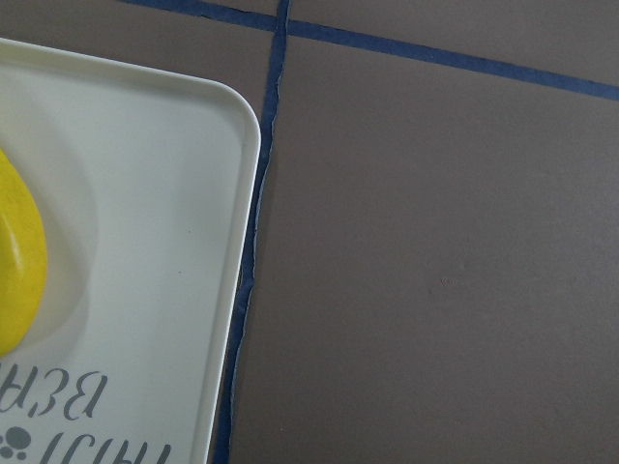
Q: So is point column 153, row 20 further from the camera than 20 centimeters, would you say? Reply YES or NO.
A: YES
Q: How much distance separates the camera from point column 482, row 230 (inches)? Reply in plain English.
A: In camera coordinates, point column 482, row 230 has a depth of 12.0 inches.
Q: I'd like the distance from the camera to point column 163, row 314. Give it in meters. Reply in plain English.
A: In this image, the depth of point column 163, row 314 is roughly 0.273 meters.
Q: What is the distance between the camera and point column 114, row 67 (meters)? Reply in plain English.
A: In this image, the depth of point column 114, row 67 is roughly 0.265 meters.
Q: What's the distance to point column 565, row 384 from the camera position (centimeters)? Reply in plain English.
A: The range from the camera to point column 565, row 384 is 31.2 centimeters.
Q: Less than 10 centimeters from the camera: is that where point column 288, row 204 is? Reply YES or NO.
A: NO
